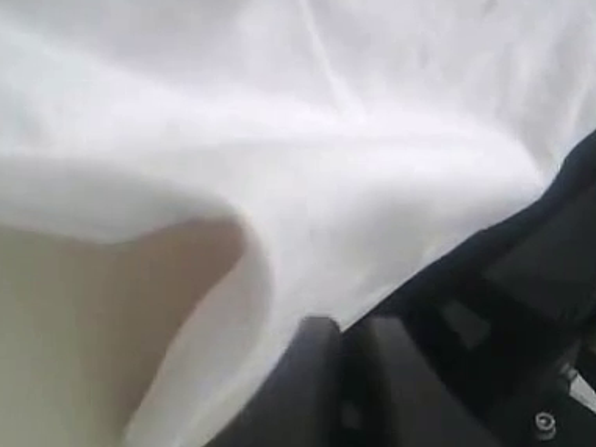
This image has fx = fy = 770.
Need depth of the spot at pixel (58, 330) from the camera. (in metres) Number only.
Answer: 0.163
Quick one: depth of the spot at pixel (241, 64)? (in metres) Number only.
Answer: 0.168
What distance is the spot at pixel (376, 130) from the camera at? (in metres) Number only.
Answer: 0.203
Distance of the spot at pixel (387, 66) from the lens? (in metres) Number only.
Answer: 0.198
